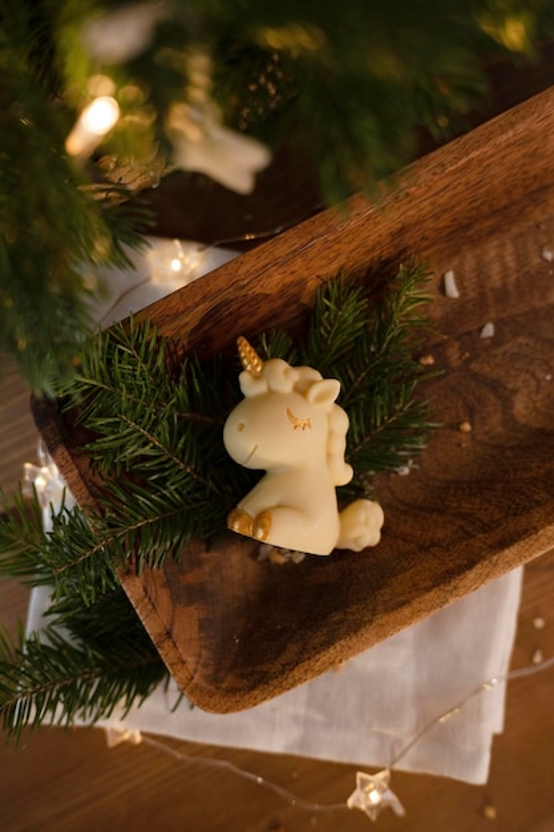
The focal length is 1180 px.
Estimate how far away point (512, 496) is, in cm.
40.6
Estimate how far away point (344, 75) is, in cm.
25.1
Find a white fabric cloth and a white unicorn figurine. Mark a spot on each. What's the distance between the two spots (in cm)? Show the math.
White fabric cloth: pixel (367, 679), depth ≈ 45.9 cm
White unicorn figurine: pixel (295, 460), depth ≈ 36.2 cm
Gap in the image plane ≈ 9.4 cm
Depth gap = 45.9 - 36.2 = 9.7 cm
Straight-line distance = √(gap in the image plane² + depth gap²) = √(9.4² + 9.7²) = 13.5 cm
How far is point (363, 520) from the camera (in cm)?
39.1
